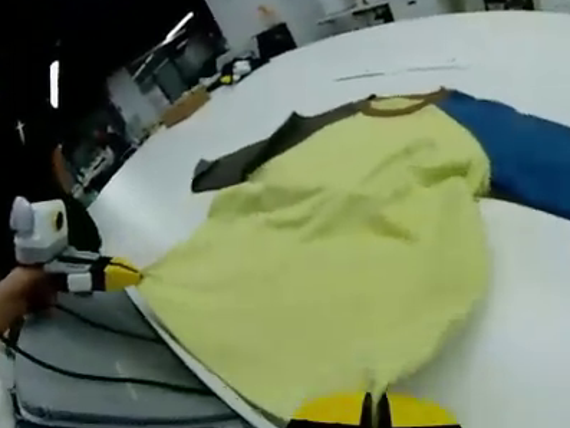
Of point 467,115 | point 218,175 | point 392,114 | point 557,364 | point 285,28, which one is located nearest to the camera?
point 557,364

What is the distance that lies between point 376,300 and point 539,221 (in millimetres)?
126

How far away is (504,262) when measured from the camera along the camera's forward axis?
151 mm

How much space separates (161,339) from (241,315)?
6.20 inches

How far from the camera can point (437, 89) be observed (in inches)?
14.98

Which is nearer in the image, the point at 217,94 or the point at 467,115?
the point at 467,115

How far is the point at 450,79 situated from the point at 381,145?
0.207m

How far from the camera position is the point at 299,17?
2587mm

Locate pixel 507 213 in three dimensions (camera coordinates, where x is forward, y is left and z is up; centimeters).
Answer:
(17.2, -15.3, 0.4)

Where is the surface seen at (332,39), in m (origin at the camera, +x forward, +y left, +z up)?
(1.100, -0.146, 0.721)

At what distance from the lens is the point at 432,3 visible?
5.639ft

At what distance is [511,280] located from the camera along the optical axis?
0.141 metres

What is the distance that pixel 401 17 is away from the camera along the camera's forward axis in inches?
77.11

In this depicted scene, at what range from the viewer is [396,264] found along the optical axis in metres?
0.191

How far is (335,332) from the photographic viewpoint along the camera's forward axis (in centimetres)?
18.0

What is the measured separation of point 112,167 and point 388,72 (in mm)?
4953

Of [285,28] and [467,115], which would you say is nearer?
[467,115]

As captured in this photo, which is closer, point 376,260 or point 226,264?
point 376,260

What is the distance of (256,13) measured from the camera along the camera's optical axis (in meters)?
2.681

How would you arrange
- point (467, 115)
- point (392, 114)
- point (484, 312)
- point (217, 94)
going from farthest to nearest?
point (217, 94) → point (392, 114) → point (467, 115) → point (484, 312)

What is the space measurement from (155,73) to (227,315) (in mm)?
5815

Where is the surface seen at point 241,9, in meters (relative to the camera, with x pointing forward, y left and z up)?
(2.731, 0.618, 2.175)

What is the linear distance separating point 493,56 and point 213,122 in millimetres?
787
